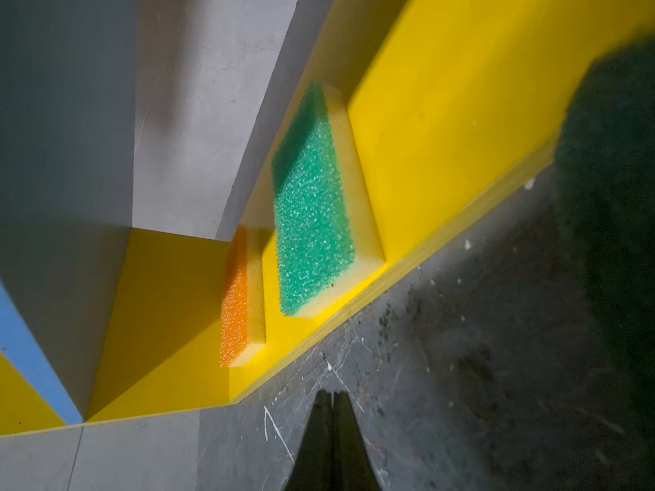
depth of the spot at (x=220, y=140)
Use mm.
477 millimetres.
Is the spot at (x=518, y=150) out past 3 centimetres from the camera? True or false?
True.
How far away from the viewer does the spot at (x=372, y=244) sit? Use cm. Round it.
12 centimetres.
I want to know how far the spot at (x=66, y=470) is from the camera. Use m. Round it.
0.46 metres.
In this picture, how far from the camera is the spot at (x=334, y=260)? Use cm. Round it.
12 centimetres.
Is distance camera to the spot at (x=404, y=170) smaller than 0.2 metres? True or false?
True.
